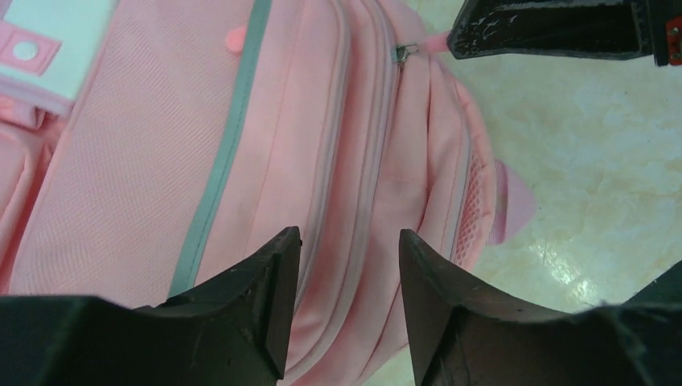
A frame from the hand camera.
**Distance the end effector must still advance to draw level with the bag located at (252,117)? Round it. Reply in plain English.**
In the pointing direction, the distance still to close between the jaws and the bag located at (252,117) is 6 centimeters.

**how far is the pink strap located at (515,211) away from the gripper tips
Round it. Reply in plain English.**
The pink strap located at (515,211) sits 16 centimeters from the gripper's fingertips.

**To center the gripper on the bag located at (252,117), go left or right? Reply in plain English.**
The lateral correction needed for the bag located at (252,117) is to the left.

